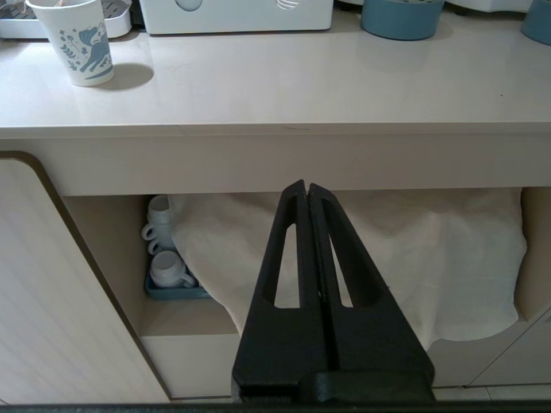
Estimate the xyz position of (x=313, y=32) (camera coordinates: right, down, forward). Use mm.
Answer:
(59, -267, 575)

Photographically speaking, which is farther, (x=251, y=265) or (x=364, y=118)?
(x=251, y=265)

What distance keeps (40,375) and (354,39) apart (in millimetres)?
928

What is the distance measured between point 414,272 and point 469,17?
0.462 m

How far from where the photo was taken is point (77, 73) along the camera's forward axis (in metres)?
0.433

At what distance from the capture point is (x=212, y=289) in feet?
2.358

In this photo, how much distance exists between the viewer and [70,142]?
40.3 cm

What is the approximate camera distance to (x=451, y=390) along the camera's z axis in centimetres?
103.8

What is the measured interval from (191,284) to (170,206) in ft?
0.556

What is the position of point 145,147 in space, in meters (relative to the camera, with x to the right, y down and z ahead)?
(-0.143, -0.065, 0.410)

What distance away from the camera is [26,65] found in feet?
1.595

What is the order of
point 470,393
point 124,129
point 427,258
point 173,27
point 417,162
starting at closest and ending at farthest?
point 124,129
point 417,162
point 173,27
point 427,258
point 470,393

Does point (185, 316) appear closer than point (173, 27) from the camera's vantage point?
No

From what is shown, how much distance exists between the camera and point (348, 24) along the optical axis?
1.968 ft

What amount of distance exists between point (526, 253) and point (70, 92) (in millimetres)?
855

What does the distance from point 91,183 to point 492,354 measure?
3.066 feet

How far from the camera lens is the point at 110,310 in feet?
2.071

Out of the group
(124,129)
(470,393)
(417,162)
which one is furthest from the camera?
(470,393)

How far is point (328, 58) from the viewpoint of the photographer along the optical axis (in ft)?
1.669

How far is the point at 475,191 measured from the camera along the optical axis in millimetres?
736

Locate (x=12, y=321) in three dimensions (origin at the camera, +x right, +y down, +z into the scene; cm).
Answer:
(-46.0, 20.2, 64.7)

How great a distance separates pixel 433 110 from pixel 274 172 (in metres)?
0.193

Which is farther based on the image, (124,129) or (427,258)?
(427,258)
